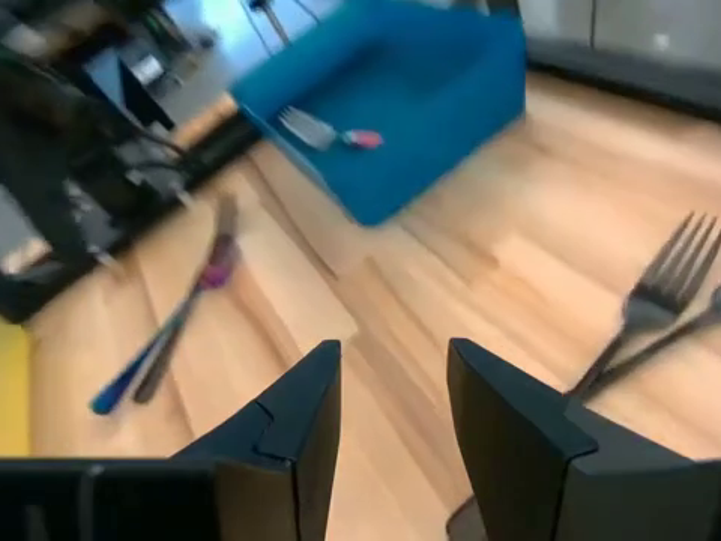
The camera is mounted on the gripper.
The left-right offset of the grey fork seen at (669,283) with respect to the end effector is 15.6 cm right.
The depth of the grey fork seen at (669,283) is 25.5 cm.
